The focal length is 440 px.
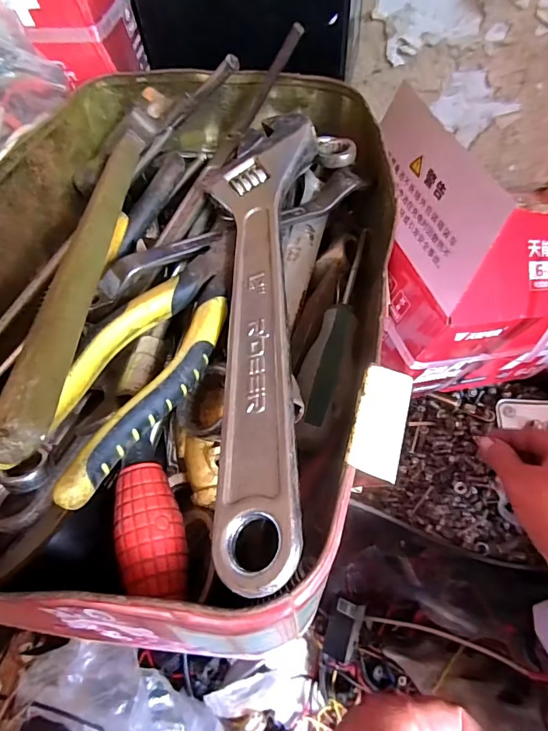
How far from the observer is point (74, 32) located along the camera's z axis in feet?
1.152

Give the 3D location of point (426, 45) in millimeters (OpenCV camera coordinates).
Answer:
(172, -360, 499)

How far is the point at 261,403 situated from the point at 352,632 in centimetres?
49.5

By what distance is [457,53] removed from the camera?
500 millimetres

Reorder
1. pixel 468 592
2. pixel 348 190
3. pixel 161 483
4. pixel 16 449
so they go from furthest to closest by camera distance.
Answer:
1. pixel 468 592
2. pixel 348 190
3. pixel 161 483
4. pixel 16 449

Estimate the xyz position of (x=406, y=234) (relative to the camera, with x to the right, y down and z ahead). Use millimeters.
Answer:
(117, -116, 393)

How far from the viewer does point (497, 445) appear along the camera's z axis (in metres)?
0.425

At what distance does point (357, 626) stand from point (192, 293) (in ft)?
1.655

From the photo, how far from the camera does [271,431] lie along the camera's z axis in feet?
0.560

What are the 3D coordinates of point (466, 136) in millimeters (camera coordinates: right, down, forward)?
(246, -291, 565)

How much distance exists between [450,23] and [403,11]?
5.3 centimetres

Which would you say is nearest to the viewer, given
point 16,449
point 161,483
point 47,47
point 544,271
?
point 16,449

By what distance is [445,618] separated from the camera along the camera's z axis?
514mm

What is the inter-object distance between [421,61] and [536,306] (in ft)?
1.059

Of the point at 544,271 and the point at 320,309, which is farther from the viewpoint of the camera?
the point at 544,271

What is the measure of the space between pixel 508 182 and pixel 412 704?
2.003 feet

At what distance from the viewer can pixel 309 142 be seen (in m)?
0.279

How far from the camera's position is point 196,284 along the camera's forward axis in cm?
23.3

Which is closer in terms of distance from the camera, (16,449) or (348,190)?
(16,449)

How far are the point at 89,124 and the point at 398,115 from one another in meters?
0.269

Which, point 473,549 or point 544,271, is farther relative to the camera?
point 473,549

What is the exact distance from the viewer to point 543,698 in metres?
0.482

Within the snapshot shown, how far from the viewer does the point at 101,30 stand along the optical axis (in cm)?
35.6
